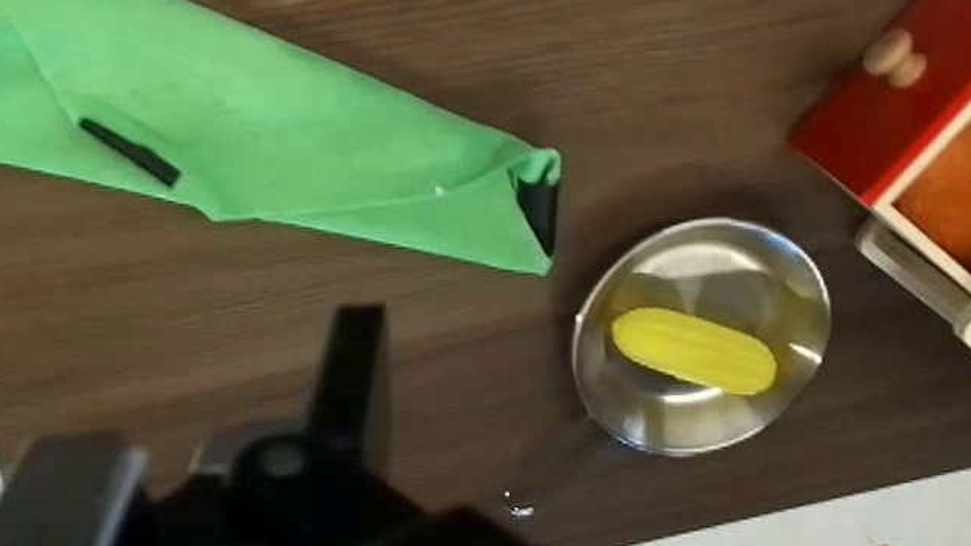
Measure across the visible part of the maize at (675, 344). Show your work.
Real size ≈ 9.9 cm
Endpoints: (609, 326), (777, 373)
Size in pixels = √((777 − 609)² + (373 − 326)²) = 174 px
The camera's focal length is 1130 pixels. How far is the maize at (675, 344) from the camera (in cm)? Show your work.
Distance = focal length × real size ÷ size in pixels = 1130 × 9.9 ÷ 174 = 64.3 cm
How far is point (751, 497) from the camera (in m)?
0.665
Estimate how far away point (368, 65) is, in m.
0.539
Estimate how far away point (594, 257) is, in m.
0.591
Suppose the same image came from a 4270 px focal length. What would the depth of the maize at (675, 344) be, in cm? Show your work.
Distance = focal length × real size ÷ size in pixels = 4270 × 9.9 ÷ 174 = 242.9 cm
